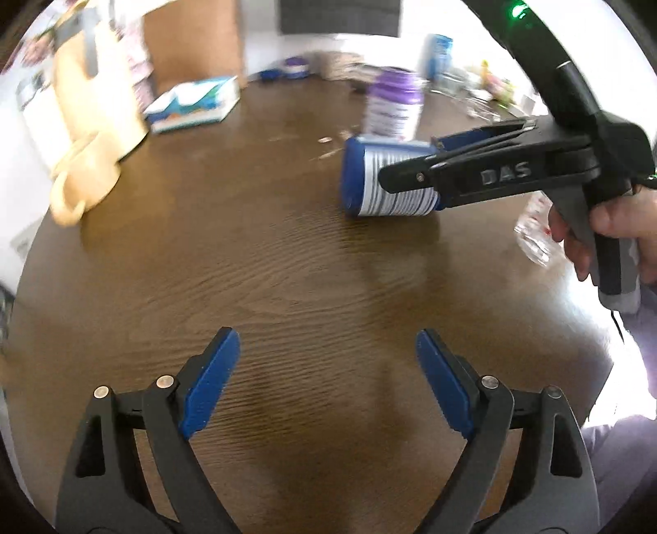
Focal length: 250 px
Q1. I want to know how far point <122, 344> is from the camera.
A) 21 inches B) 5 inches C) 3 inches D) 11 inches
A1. B)

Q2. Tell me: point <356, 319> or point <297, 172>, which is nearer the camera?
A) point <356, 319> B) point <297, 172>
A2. A)

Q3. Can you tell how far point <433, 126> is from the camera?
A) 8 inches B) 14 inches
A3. B)

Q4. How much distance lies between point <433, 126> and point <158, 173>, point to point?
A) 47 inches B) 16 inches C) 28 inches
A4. B)

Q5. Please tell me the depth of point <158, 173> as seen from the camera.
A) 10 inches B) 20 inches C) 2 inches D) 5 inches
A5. A)

